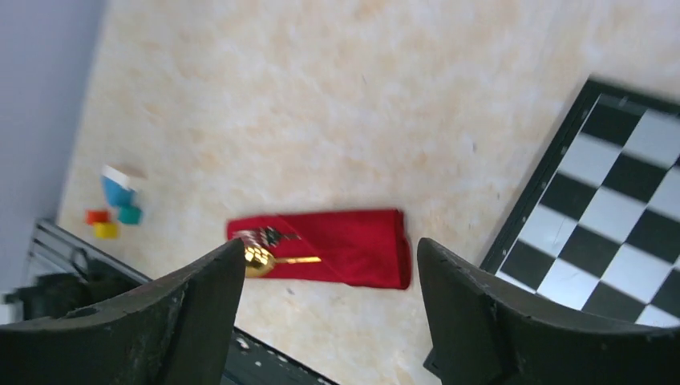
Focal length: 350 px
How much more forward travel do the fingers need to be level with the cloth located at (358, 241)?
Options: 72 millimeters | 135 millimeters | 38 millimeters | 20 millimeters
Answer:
135 millimeters
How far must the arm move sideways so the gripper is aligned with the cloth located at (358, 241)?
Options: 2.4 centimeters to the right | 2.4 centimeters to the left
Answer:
2.4 centimeters to the right
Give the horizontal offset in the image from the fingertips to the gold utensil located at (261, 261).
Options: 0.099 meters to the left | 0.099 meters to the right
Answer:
0.099 meters to the left
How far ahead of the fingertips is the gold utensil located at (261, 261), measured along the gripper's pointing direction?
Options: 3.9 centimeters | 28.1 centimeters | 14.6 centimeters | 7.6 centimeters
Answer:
14.6 centimeters
